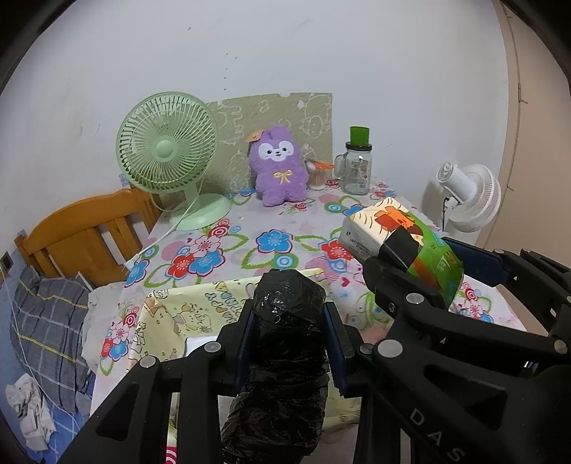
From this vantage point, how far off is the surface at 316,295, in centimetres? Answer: 11.0 centimetres, roughly.
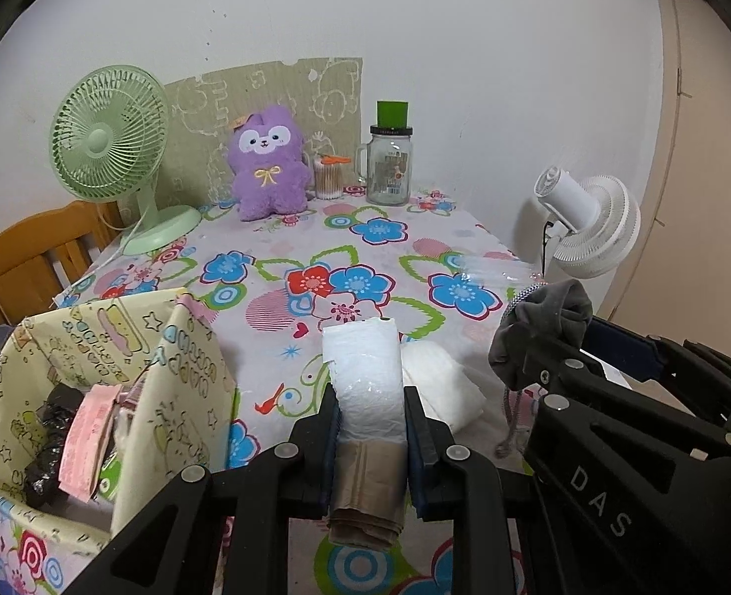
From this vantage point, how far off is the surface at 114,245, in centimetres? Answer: 45.0 centimetres, roughly.
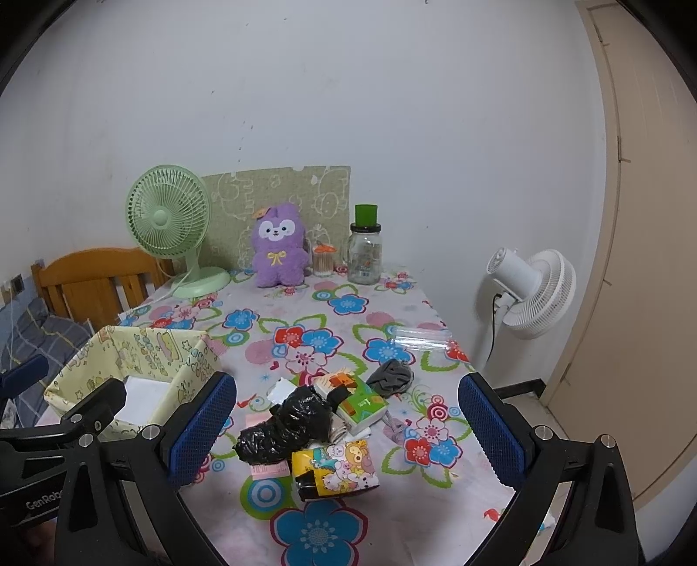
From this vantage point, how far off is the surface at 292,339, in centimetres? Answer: 43.9 centimetres, roughly.
